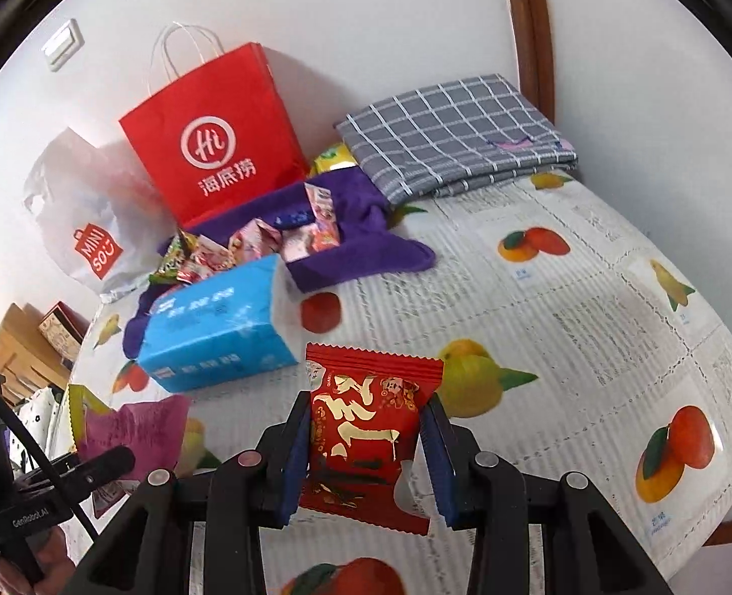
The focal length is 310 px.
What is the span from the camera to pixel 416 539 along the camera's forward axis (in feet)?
0.455

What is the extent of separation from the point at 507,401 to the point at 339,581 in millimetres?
161

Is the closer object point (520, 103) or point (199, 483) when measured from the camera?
point (199, 483)

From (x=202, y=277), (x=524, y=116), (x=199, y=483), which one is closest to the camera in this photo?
(x=199, y=483)

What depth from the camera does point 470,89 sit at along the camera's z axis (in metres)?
0.436

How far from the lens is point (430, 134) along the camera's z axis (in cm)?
42.4

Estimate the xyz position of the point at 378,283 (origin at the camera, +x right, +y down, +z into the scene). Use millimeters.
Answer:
(12, -13, 295)

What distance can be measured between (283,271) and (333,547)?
0.228 m

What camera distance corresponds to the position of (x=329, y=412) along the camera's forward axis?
9.9 centimetres

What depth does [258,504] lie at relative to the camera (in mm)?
61

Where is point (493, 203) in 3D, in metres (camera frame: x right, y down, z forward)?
(0.156, -0.118, 0.349)

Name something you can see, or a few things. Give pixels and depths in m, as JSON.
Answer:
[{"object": "red packet", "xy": [368, 432], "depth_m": 0.093}]

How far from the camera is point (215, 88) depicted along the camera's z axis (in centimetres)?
31.3

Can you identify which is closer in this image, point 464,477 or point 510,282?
point 464,477

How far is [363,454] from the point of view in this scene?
0.090m

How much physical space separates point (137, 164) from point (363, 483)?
62.5cm

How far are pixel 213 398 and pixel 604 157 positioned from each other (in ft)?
2.197

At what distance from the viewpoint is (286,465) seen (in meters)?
0.072
